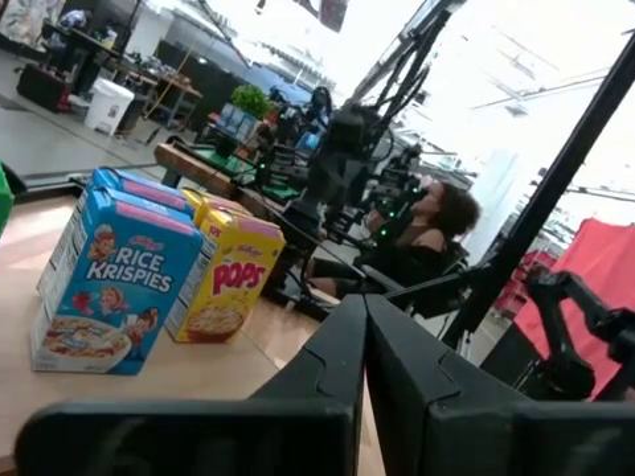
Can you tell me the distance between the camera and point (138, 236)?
0.289m

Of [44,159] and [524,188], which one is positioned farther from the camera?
[524,188]

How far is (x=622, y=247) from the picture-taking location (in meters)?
3.047

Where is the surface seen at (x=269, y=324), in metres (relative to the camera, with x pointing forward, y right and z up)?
(0.660, -0.074, -0.133)

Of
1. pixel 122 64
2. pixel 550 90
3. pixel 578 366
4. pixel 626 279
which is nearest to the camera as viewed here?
pixel 578 366

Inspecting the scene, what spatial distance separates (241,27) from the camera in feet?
16.727

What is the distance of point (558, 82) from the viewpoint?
14.248 ft

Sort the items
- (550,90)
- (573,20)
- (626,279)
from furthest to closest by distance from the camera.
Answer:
(550,90) → (573,20) → (626,279)

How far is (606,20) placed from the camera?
3.154m

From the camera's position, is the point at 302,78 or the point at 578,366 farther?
the point at 302,78

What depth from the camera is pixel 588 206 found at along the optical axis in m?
4.621

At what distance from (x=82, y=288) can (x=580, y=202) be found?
5359 millimetres

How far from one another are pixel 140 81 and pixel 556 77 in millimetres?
4656

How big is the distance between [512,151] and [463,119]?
2.225 ft

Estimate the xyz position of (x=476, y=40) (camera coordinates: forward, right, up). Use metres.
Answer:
(4.445, 1.680, 2.082)

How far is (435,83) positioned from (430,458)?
5.481 m

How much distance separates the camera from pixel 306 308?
77.9 centimetres

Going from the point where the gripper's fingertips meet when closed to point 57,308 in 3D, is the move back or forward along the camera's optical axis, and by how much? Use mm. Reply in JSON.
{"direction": "forward", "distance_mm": 170}

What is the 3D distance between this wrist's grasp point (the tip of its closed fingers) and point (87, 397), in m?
0.262

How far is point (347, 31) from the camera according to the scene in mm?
4960

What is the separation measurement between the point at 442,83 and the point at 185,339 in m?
5.234

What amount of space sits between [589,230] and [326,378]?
4.151 meters

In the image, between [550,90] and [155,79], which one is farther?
[155,79]

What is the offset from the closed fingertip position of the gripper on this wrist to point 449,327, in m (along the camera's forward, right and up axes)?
(0.714, 0.243, -0.154)

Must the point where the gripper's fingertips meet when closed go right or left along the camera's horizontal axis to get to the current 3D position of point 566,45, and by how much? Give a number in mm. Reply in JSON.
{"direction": "right", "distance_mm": 2216}

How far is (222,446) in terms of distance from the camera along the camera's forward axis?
0.117ft

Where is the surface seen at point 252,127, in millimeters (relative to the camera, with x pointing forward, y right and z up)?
(2116, -320, 542)
